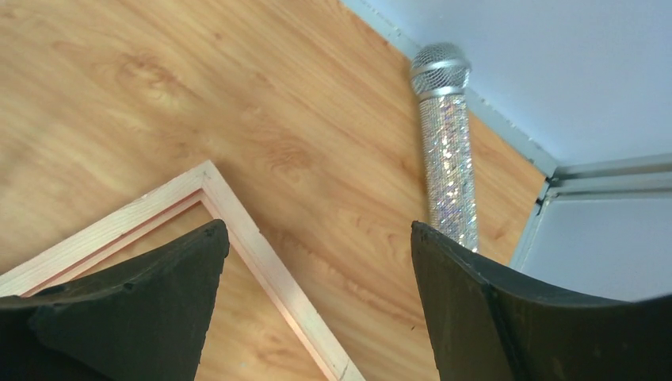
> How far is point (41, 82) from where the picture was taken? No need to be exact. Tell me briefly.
The depth of point (41, 82) is 22 cm.
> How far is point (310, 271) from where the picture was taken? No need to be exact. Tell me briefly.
The depth of point (310, 271) is 27 cm.
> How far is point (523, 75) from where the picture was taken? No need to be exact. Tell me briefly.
The depth of point (523, 75) is 31 cm.
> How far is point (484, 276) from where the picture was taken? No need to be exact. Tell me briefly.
The depth of point (484, 276) is 8 cm.
